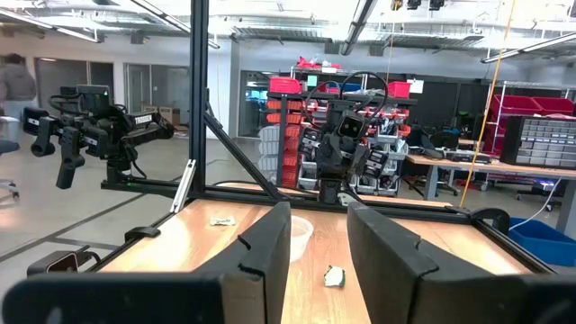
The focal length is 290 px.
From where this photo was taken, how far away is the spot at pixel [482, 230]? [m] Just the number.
0.69
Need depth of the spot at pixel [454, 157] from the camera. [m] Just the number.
2.29
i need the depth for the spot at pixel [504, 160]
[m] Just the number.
2.35
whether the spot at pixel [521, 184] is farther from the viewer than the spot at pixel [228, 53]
No.
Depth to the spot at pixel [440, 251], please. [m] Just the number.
0.07
